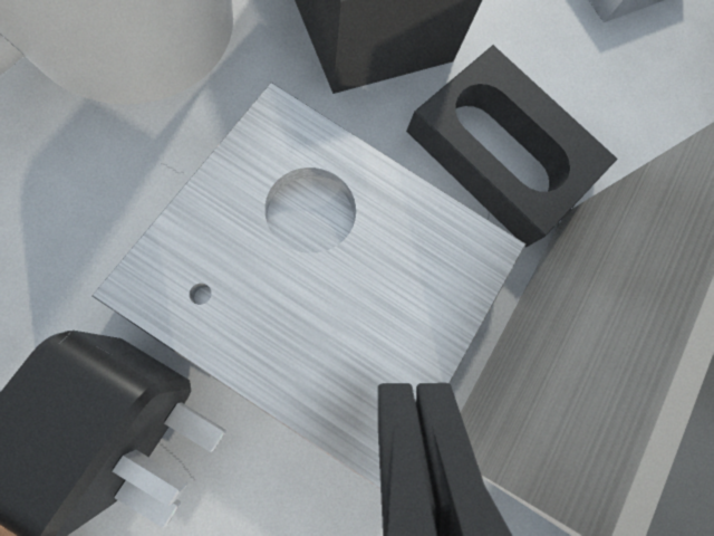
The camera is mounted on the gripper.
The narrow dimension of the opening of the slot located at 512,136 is 2.3 centimeters.
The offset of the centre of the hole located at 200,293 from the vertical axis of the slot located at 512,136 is 12.1 centimeters.
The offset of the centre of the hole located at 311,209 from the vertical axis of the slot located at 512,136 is 8.0 centimeters.
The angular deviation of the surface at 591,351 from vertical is 0°.
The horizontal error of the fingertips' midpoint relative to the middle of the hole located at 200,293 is 6.3 centimeters.
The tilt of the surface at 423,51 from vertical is 0°.
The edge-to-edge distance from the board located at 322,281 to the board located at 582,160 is 1.0 centimeters.
